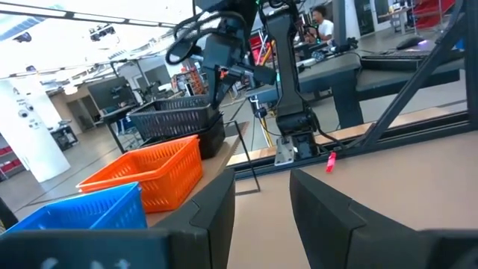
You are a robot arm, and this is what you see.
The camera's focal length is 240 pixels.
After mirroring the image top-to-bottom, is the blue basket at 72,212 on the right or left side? left
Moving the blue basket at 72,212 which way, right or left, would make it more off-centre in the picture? left
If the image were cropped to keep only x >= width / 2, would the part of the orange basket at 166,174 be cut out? yes
